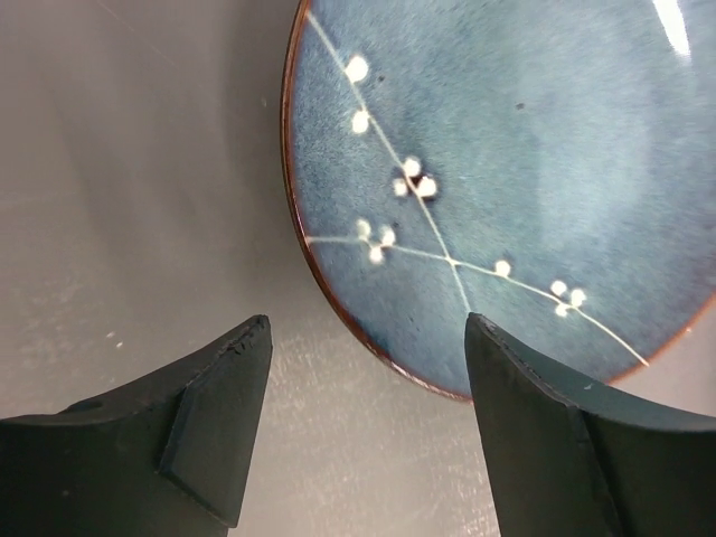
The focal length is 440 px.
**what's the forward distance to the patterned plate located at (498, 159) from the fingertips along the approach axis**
Around 2.5in forward.

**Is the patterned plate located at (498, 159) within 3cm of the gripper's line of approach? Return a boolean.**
False

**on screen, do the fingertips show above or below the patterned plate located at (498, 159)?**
In the frame, the fingertips are below the patterned plate located at (498, 159).

